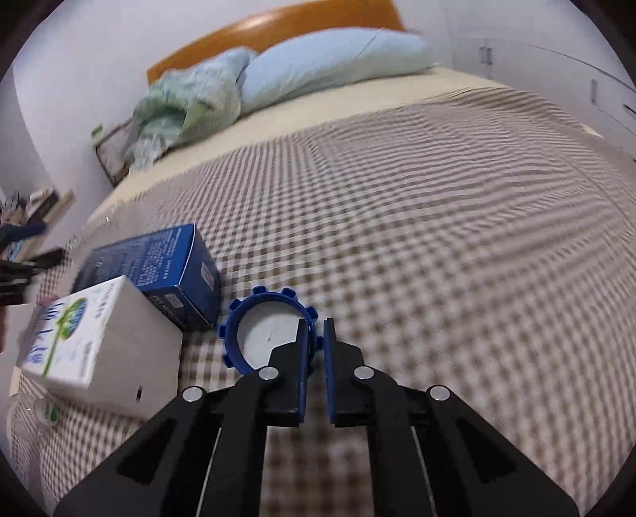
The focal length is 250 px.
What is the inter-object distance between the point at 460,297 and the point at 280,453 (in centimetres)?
14.8

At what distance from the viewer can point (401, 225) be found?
201 mm

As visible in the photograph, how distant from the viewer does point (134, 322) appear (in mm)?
121

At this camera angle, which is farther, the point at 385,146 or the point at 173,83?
the point at 173,83

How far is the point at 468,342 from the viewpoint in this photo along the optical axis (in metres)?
0.122

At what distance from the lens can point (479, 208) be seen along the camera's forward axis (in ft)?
0.624

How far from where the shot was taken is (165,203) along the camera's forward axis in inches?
15.19

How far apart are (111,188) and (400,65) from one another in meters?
1.877

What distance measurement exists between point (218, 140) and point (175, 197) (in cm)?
36.6

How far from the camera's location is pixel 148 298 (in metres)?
0.140

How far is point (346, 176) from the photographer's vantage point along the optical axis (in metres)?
0.277

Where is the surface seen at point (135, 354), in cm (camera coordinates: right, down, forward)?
(-11.1, 5.5, 11.3)

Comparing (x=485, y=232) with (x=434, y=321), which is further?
(x=485, y=232)

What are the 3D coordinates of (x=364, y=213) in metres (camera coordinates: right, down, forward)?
(0.045, -0.048, 0.223)

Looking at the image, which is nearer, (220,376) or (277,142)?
(220,376)

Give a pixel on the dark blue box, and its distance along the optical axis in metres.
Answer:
(158, 271), 0.146 metres

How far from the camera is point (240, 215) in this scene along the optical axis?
0.910ft

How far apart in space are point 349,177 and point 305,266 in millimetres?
138
